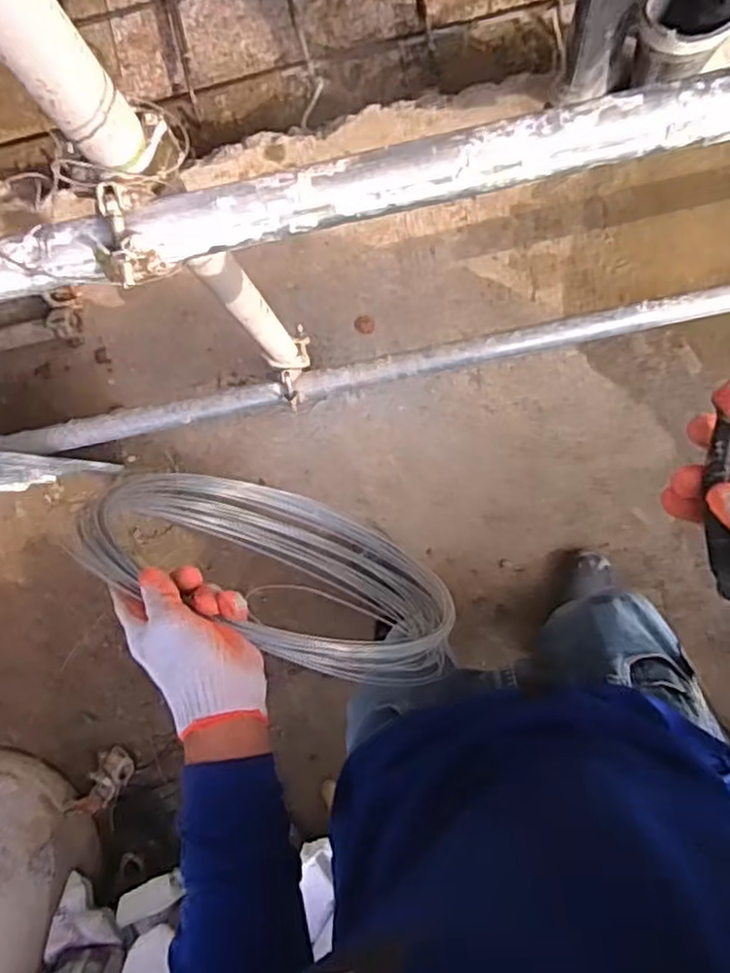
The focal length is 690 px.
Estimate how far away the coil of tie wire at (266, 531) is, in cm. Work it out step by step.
Endpoints: (84, 509), (450, 667)
True size ≈ 43.7 cm
Apparent size = sqrt((450 - 84)^2 + (667 - 509)^2) = 399 px
Depth = focal length * true size / apparent size = 690 * 43.7 / 399 = 75.6 cm
